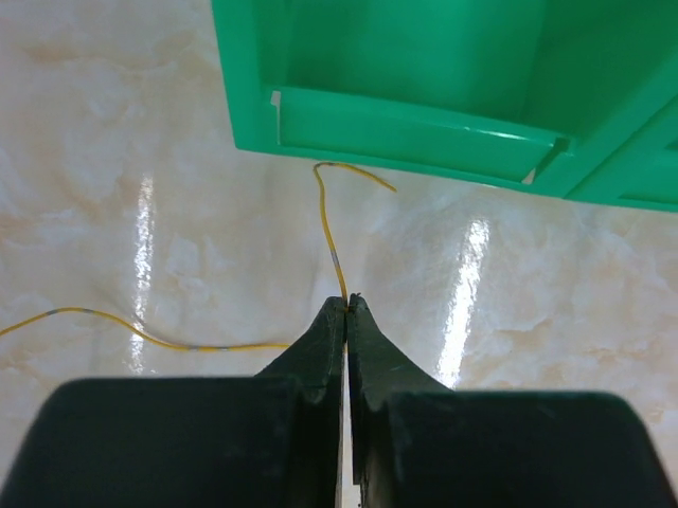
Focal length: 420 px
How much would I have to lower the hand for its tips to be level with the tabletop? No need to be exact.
The drop is 3cm.
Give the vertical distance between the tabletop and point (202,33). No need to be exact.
It's 0cm up.
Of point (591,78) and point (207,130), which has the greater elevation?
It's point (591,78).
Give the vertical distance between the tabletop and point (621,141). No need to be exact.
Its height is 6cm.
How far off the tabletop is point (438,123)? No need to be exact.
Its height is 4cm.
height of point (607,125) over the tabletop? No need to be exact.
Its height is 6cm.
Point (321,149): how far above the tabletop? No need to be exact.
It's 3cm up.
